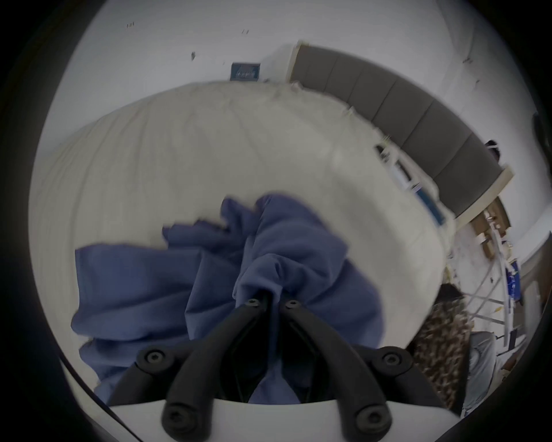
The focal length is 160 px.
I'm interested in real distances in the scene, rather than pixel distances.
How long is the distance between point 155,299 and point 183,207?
123 millimetres

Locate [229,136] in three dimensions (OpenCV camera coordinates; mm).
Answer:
(-97, -177, 301)

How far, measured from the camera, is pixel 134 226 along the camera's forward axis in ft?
0.55

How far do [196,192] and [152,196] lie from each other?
71 millimetres

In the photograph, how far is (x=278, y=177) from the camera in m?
0.26

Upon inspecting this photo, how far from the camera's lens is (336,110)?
52.2 centimetres

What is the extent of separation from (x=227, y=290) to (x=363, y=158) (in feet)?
1.37

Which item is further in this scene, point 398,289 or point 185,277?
point 398,289

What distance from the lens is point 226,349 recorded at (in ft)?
0.16

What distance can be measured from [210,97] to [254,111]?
0.21 metres

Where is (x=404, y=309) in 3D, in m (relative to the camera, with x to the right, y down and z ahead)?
(0.211, 0.145, 0.187)

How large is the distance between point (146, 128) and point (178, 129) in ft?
0.36

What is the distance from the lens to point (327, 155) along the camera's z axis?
1.084 feet

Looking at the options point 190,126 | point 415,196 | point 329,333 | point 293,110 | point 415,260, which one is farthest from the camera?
point 293,110

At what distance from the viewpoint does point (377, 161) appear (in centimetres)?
37.4

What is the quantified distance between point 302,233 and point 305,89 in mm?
798

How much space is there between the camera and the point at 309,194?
0.850ft

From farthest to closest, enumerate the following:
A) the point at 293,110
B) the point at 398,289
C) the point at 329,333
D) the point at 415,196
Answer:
1. the point at 293,110
2. the point at 415,196
3. the point at 398,289
4. the point at 329,333

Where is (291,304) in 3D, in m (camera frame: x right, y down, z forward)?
(0.009, 0.047, 0.084)

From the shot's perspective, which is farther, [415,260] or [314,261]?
[415,260]

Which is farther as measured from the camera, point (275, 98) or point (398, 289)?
point (275, 98)

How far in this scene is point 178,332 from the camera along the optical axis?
0.388 feet

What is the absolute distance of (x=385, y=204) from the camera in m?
0.29
